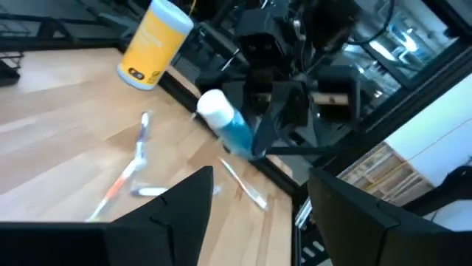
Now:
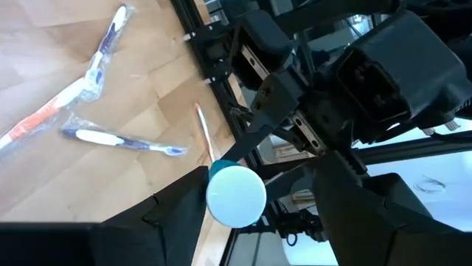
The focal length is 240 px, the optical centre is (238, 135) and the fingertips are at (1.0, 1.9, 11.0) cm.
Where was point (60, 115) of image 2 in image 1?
[127, 183]
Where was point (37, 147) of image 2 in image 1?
[119, 205]
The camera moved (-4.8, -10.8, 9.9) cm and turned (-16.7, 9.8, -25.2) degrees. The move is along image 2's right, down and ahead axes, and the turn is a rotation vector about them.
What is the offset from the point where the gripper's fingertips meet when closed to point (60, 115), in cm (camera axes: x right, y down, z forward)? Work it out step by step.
Same point in image 1: (127, 183)
Lens distortion: small
With the camera's turn undone = (127, 183) rotated by (16.7, -9.8, 25.2) degrees = (76, 48)
Disparity in y = 48 - 115 = -67 px
Pixels from centre = 48 - 135 = -87 px
Depth = (focal length · move down - pixels from centre · move ahead) / disparity = (240 · (-10.8) - (-87) · 9.9) / (-67) = (-2592 - (-861.3)) / (-67) = -1730.7 / (-67) = 25.8 cm
Right of the camera ≈ -19.4 cm
Down from the camera ≈ -2.2 cm
From the fingertips = (right, down, depth) - fingertips = (-19.4, -2.2, 25.8) - (1.0, 1.9, 11.0) = (-20.4, -4.1, 14.8) cm
If I closed now, would that point be between the fingertips? no
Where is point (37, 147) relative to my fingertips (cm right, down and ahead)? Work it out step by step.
Same point in image 1: (119, 205)
Lens distortion: small
With the camera's turn undone = (119, 205) rotated by (16.7, -9.8, 25.2) degrees = (60, 67)
Disparity in y = 67 - 147 = -80 px
Pixels from centre = 67 - 135 = -68 px
Depth = (focal length · move down - pixels from centre · move ahead) / disparity = (240 · (-10.8) - (-68) · 9.9) / (-80) = (-2592 - (-673.2)) / (-80) = -1918.8 / (-80) = 24.0 cm
Right of the camera ≈ -20.4 cm
Down from the camera ≈ 1.2 cm
From the fingertips = (right, down, depth) - fingertips = (-20.4, 1.2, 24.0) - (1.0, 1.9, 11.0) = (-21.4, -0.7, 13.0) cm
If I closed now, would that point be between the fingertips? no
